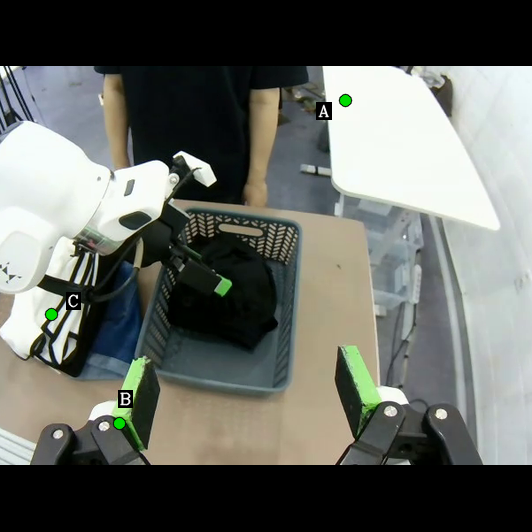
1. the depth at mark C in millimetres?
Its depth is about 473 millimeters.
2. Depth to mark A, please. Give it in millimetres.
Roughly 1123 millimeters.
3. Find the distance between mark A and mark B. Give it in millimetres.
The distance is about 1297 millimeters.
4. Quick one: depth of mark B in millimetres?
Somewhere near 88 millimeters.
